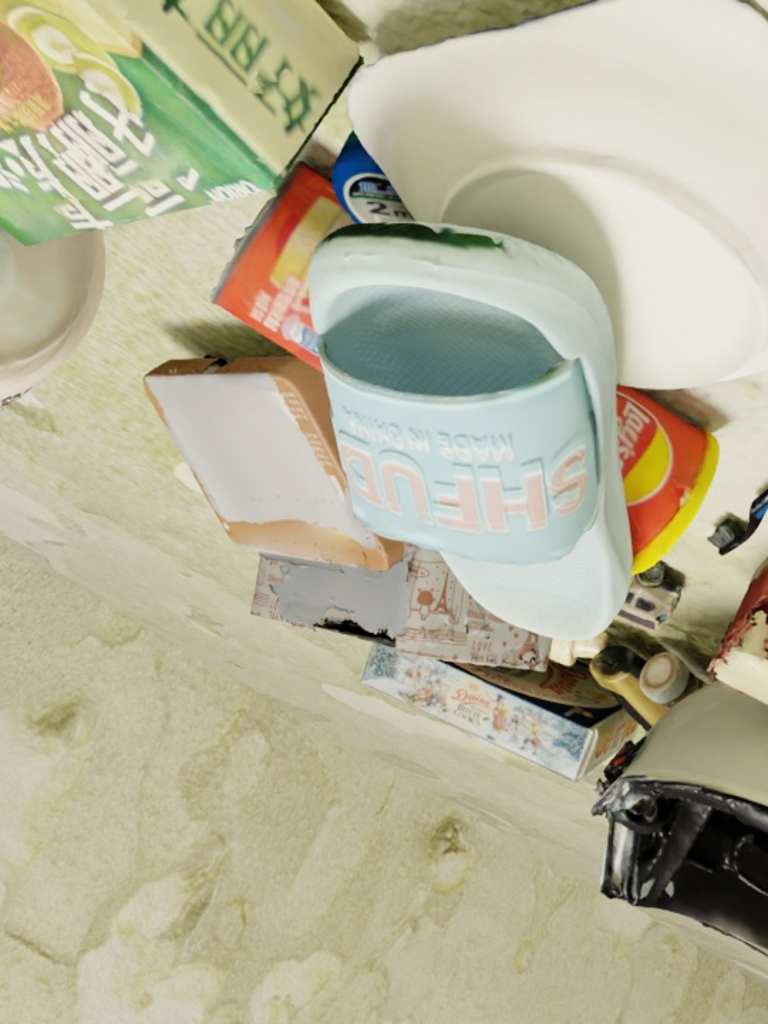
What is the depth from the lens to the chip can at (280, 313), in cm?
55.1
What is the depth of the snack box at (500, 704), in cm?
101.2
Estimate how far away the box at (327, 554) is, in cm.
80.8
